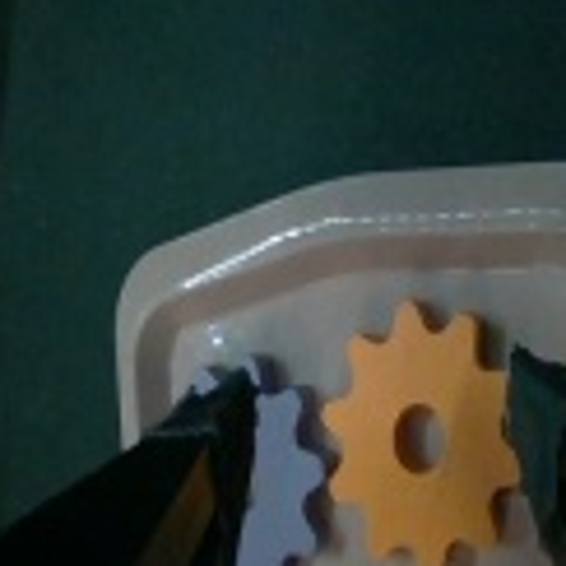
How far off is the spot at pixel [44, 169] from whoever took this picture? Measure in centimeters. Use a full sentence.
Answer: The spot at pixel [44, 169] lies at roughly 25.7 centimeters from the camera.
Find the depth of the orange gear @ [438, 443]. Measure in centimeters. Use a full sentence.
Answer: The orange gear @ [438, 443] has a depth from the camera of 19.2 centimeters.
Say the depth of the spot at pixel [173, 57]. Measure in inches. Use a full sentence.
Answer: Measured from the camera, the spot at pixel [173, 57] is 9.2 inches away.
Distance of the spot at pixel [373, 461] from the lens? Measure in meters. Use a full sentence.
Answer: The range from the camera to the spot at pixel [373, 461] is 0.193 meters.
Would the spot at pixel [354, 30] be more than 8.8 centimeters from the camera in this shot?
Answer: Yes
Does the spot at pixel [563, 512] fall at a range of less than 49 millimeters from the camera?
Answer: No
